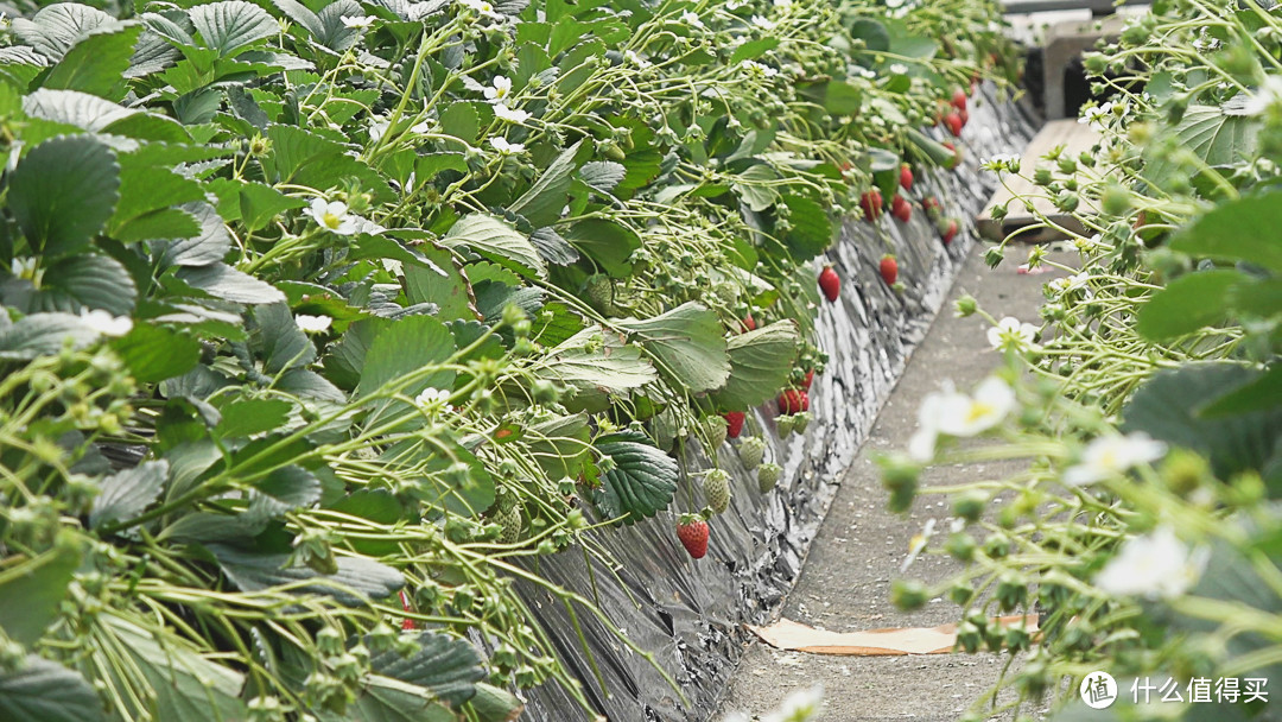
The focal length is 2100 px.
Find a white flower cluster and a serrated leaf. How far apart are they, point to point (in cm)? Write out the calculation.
White flower cluster: at (959, 415), depth ≈ 87.2 cm
Serrated leaf: at (335, 584), depth ≈ 105.1 cm
Difference across the image ≈ 30.0 cm
Depth difference = 105.1 - 87.2 = 17.9 cm
Total distance = sqrt(difference across the image^2 + depth difference^2) = sqrt(30.0^2 + 17.9^2) = 34.9 cm
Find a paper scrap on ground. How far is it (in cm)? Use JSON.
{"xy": [870, 638], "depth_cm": 177.2}
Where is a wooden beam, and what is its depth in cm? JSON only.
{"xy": [1032, 191], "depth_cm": 271.8}
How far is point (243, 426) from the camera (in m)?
1.106
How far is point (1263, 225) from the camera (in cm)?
88.9
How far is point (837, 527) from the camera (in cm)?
205.6
